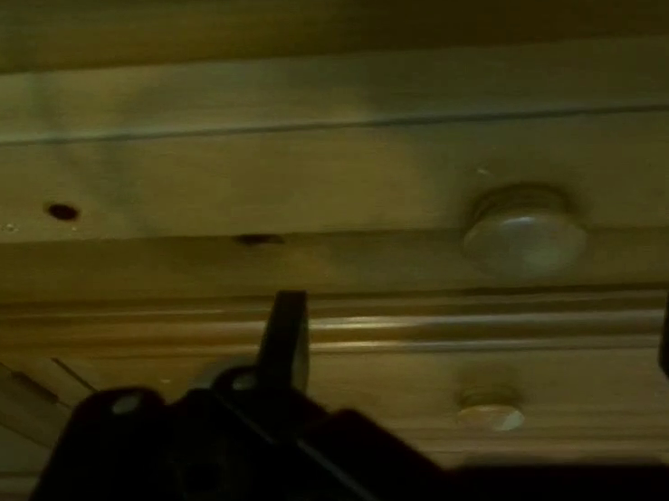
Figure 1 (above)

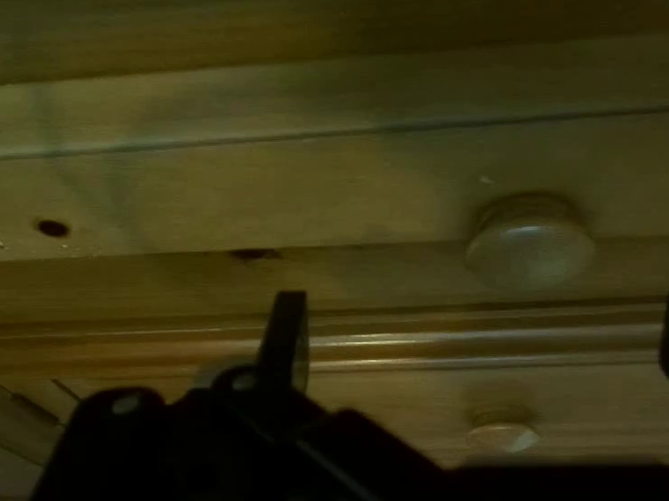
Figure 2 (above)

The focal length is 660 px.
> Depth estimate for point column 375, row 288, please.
~27.5 cm
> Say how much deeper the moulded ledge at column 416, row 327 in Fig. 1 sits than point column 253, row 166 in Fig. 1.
~8.9 cm
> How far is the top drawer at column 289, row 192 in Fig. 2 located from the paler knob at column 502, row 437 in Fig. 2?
~25.0 cm
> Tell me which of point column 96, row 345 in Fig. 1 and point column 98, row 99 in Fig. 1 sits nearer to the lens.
Point column 98, row 99 in Fig. 1
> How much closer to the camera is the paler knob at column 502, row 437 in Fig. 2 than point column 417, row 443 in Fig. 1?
8.2 cm
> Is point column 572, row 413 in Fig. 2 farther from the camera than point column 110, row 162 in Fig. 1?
Yes
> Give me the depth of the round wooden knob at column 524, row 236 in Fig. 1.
~22.7 cm
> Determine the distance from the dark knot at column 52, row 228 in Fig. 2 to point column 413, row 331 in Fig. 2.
~15.2 cm
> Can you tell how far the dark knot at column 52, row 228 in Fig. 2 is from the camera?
~24.8 cm
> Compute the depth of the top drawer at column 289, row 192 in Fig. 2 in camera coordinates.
~22.2 cm
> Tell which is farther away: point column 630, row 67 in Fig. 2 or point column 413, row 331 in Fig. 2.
Point column 413, row 331 in Fig. 2
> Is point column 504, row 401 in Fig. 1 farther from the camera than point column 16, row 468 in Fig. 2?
No
